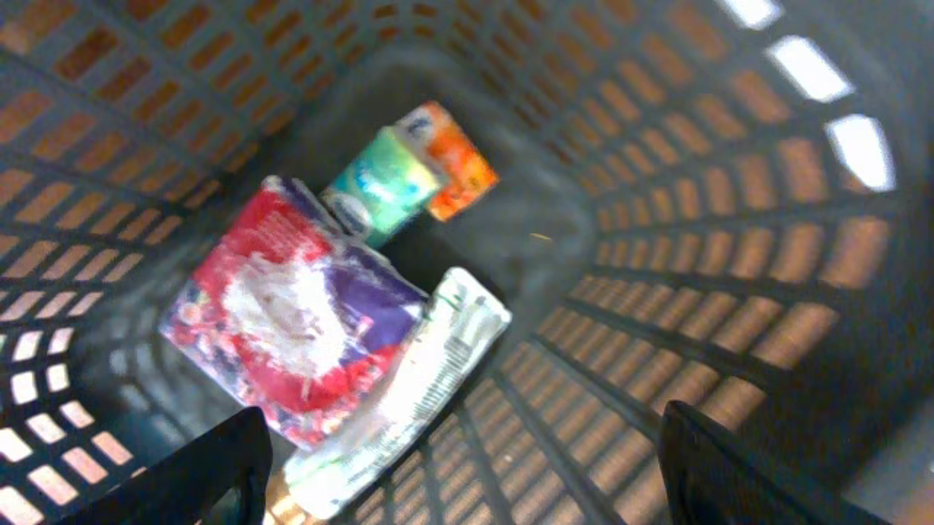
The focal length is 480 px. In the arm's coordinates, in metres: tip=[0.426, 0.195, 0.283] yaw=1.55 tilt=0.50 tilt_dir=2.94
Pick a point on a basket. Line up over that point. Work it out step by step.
Basket: at (695, 238)
Spot straight below the gripper: (435, 328)
Gap right in the picture: about 0.132 m
Gap up in the picture: about 0.054 m
Picture right, in the arm's axes = (cos(yaw), sin(yaw)) = (cos(1.55), sin(1.55)) = (0.021, 1.000)
Picture up, in the arm's axes = (-sin(yaw), cos(yaw)) = (-1.000, 0.021)
Move = gap right * picture right + gap up * picture up = 0.132 * (0.021, 1.000) + 0.054 * (-1.000, 0.021) = (-0.051, 0.133) m
New position = tip + move = (0.426, 0.195) + (-0.051, 0.133) = (0.375, 0.328) m
Length of the move = sqrt((-0.051)^2 + 0.133^2) = 0.142 m
Lined up to begin with (within 0.02 m)? 0.142 >= 0.02, so no
